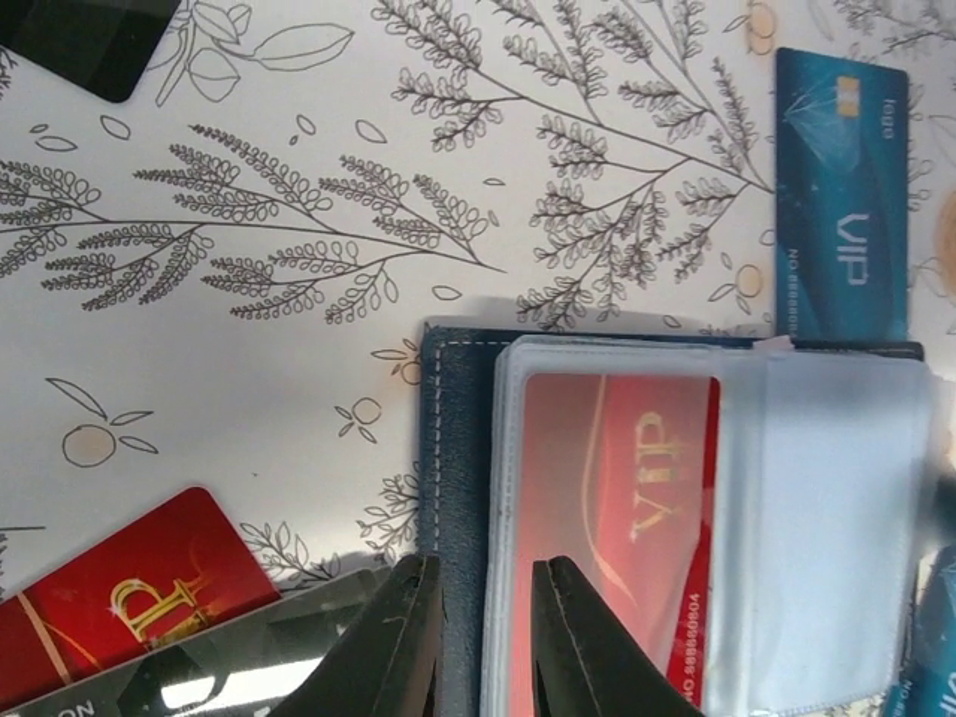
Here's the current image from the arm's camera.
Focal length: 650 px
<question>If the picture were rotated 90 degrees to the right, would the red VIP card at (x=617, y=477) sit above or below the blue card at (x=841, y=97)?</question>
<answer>Above.</answer>
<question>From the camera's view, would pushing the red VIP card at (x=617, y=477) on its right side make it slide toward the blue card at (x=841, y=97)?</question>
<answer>No.</answer>
